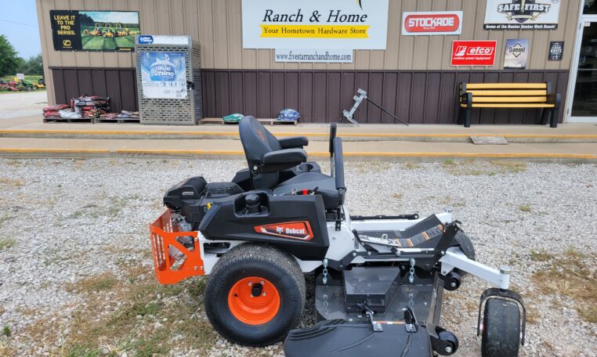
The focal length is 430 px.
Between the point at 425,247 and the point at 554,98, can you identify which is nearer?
the point at 425,247

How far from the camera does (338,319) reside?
239 cm

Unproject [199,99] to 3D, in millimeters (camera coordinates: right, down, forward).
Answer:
(-2254, -1791, 9789)

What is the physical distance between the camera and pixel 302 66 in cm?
984

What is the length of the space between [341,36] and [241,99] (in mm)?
2676

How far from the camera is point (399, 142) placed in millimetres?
8477

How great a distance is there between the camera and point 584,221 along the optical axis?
463 cm

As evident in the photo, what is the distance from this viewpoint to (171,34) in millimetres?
9766

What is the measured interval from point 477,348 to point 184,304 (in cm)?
196

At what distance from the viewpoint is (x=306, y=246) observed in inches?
104

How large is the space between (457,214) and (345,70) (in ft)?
18.8

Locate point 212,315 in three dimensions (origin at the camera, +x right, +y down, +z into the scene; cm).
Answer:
(-51, 82, 258)

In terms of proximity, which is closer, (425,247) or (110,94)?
(425,247)

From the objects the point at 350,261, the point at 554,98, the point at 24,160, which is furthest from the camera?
the point at 554,98

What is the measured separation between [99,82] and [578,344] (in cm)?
1027

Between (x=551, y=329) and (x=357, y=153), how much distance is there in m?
5.02

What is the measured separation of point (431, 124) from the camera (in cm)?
1001

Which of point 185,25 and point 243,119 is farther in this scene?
point 185,25

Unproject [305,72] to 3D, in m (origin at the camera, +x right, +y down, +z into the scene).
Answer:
(0.15, -2.43, 9.86)

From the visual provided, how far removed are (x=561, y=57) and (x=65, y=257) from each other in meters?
10.4

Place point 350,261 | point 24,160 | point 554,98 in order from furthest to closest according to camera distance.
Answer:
point 554,98, point 24,160, point 350,261

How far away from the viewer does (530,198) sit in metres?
5.46

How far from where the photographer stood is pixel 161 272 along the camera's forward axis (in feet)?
9.09
